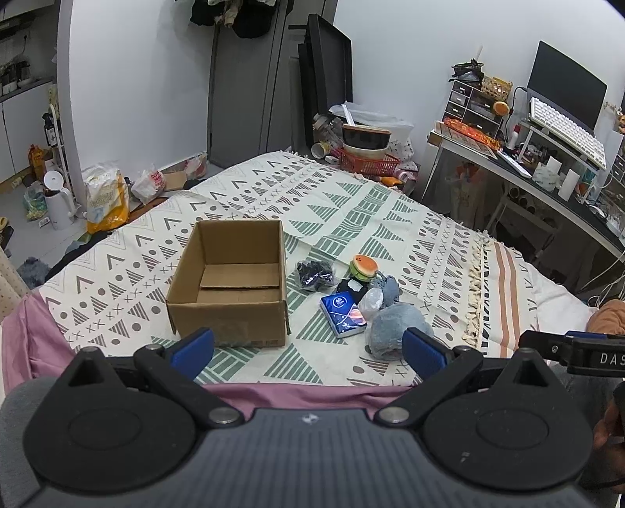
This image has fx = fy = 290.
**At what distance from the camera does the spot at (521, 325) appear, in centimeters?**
About 48.0 centimeters from the camera.

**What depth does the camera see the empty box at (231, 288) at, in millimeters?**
Somewhere near 485 millimeters.

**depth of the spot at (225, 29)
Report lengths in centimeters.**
124.8 centimeters from the camera.

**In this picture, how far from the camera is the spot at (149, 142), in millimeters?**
The camera is 1348 millimeters from the spot at (149, 142).

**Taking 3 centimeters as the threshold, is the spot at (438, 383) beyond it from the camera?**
yep

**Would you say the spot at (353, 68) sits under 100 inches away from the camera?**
yep

